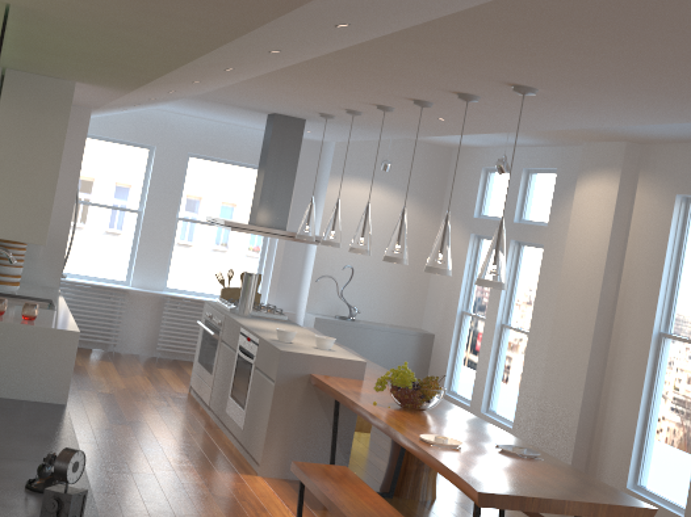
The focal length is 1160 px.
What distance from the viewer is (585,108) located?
5943 millimetres

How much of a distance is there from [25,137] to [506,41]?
3.50 m

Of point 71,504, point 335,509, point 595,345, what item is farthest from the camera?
point 595,345

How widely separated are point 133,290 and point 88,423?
365 cm

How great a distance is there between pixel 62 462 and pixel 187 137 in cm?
900

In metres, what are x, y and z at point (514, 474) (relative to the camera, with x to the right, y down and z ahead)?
(0.79, 1.01, 5.44)

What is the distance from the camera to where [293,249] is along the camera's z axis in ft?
41.3

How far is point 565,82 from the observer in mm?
5185

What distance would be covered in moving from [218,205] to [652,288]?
220 inches

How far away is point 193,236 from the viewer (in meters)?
12.5

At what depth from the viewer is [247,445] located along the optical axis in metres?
8.11

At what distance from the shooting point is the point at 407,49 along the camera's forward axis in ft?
16.7

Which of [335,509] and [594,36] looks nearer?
[594,36]

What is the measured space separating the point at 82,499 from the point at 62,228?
20.2 ft

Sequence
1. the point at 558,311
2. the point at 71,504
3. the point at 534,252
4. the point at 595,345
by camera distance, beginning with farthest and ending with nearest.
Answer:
the point at 534,252 → the point at 558,311 → the point at 595,345 → the point at 71,504

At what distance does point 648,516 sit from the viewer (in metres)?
5.18

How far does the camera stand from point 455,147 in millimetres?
12280

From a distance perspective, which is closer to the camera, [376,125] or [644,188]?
[644,188]

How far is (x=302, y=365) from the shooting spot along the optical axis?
7722 millimetres

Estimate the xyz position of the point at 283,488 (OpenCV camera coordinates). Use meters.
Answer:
(-0.39, 1.45, 7.47)

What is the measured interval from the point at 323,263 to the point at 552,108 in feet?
20.4

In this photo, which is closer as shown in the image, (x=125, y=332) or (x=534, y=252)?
(x=534, y=252)

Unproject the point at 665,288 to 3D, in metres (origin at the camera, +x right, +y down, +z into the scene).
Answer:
(2.29, 0.21, 8.22)
